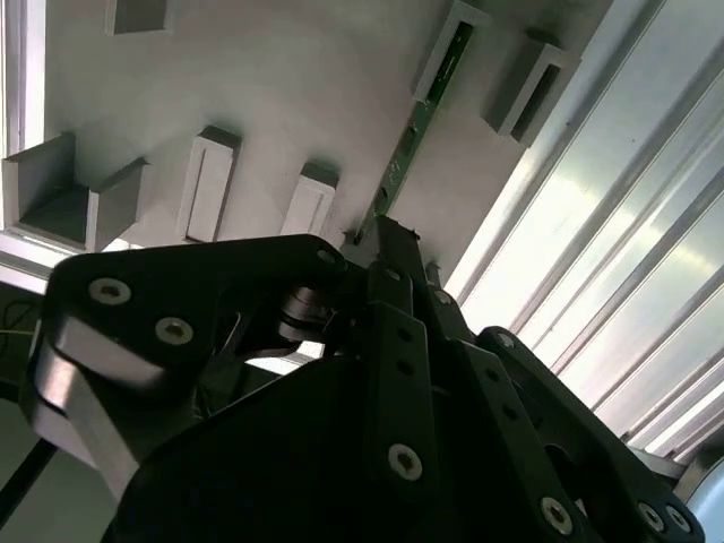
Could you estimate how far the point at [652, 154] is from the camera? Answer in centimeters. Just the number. 20.4
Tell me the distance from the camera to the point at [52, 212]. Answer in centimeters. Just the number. 20.0
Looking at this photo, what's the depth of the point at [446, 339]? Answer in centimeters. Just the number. 10.8
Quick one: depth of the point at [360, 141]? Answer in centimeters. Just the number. 20.1
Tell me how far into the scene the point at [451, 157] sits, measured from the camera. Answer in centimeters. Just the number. 20.3
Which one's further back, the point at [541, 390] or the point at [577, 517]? point at [541, 390]
